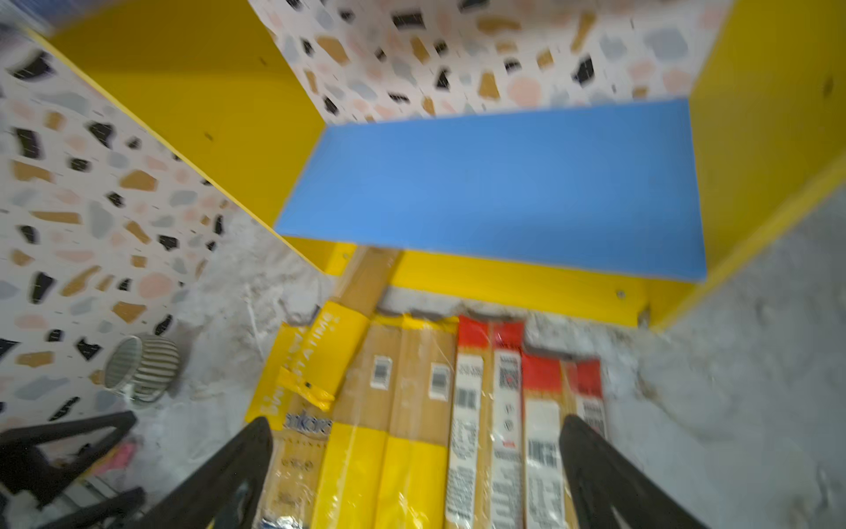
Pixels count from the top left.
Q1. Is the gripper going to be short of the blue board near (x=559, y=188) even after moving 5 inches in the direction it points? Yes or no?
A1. yes

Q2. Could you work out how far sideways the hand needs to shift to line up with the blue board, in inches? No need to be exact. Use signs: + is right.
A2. 6

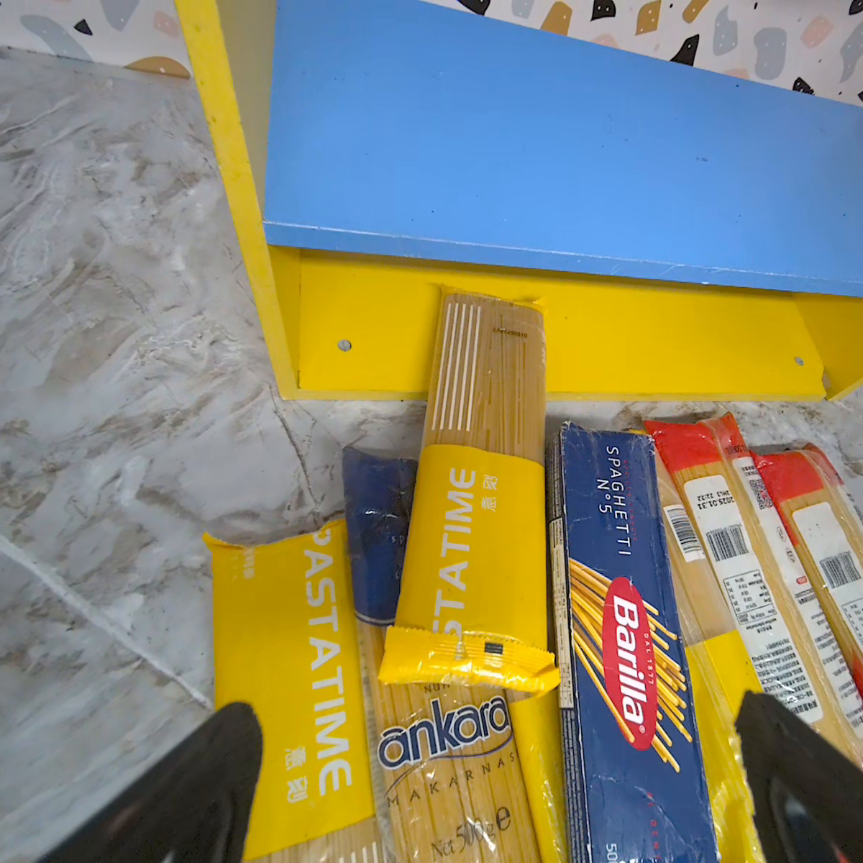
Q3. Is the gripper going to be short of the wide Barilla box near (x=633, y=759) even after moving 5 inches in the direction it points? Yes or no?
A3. no

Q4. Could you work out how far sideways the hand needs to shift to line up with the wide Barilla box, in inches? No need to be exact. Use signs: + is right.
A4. 3

